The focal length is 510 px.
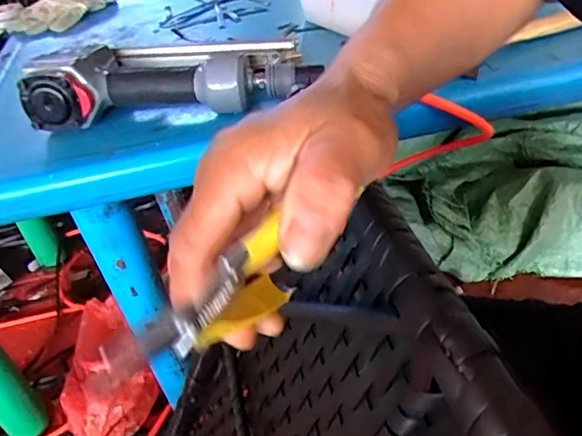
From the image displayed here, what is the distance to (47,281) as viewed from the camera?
3.612ft

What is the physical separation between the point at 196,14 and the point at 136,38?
0.10 m

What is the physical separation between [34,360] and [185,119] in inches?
26.73

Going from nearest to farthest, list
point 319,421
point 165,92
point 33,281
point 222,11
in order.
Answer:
point 319,421 < point 165,92 < point 222,11 < point 33,281

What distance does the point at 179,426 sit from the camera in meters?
0.51

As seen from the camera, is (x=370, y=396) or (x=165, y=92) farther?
(x=165, y=92)

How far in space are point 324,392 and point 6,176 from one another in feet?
1.07

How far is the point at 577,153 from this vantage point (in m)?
0.91

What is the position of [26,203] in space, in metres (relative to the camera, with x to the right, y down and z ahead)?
(-0.219, -0.012, 0.419)

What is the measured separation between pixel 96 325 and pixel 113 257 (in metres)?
0.40

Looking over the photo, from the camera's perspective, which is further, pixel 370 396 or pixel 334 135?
pixel 370 396

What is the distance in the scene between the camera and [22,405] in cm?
74.1

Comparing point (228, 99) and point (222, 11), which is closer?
point (228, 99)

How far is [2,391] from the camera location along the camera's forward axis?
713 millimetres

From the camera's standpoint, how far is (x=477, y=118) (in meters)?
0.47

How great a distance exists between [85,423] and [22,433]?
0.339ft

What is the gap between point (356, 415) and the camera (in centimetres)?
24.0

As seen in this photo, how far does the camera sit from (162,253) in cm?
114.2

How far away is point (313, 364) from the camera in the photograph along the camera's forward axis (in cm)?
28.5

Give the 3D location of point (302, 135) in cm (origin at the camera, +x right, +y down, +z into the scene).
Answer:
(0.4, -2.8, 17.5)

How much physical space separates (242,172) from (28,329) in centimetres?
98.6

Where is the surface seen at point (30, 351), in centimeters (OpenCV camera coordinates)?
(-48.2, 24.7, 93.8)

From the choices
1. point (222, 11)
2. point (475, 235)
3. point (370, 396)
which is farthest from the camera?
point (475, 235)
